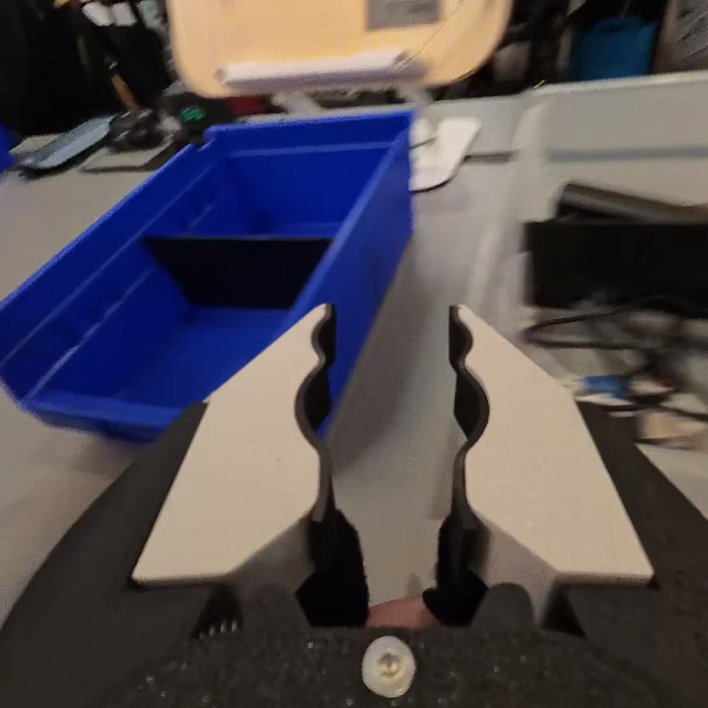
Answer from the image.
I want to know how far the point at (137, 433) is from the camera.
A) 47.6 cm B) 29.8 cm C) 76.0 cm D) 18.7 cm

B) 29.8 cm

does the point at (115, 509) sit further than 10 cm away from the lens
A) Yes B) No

B) No

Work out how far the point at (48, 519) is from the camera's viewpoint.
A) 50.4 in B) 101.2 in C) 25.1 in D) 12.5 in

D) 12.5 in

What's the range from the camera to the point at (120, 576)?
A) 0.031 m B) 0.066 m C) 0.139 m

B) 0.066 m

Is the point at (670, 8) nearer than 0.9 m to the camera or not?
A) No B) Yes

A) No

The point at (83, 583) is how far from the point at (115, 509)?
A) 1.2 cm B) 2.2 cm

A) 1.2 cm

